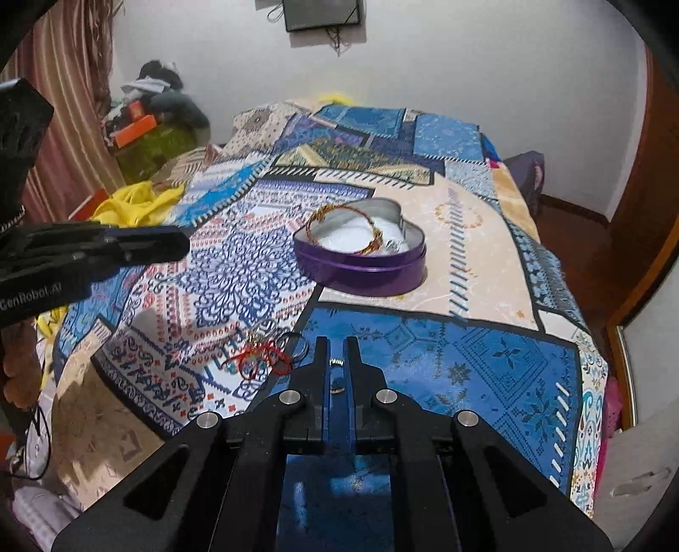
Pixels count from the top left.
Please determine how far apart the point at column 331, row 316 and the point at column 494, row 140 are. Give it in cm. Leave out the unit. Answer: 157.9
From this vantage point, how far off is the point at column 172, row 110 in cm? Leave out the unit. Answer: 118.7
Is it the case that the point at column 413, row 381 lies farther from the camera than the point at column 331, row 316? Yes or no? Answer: No
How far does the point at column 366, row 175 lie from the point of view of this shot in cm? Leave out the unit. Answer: 33.5
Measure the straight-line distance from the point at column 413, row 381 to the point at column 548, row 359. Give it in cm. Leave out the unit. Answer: 9.9
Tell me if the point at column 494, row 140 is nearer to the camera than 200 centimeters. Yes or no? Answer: Yes
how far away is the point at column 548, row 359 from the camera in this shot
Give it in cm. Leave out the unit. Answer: 12.2
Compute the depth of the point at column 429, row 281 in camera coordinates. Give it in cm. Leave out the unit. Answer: 18.8
